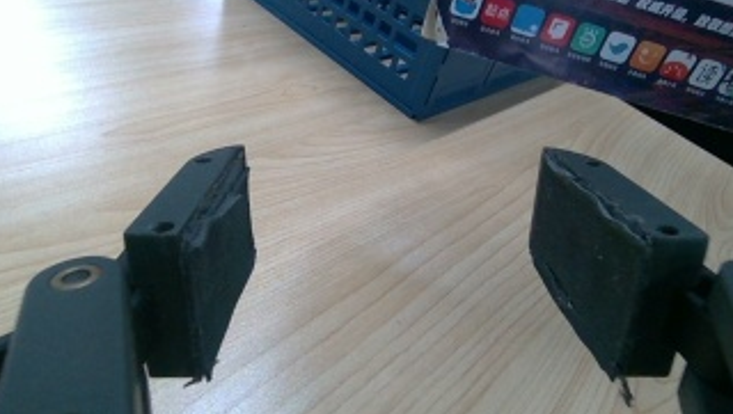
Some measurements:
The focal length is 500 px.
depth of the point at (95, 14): 36.2 cm
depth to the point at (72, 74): 30.4 cm
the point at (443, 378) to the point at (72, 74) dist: 28.2 cm
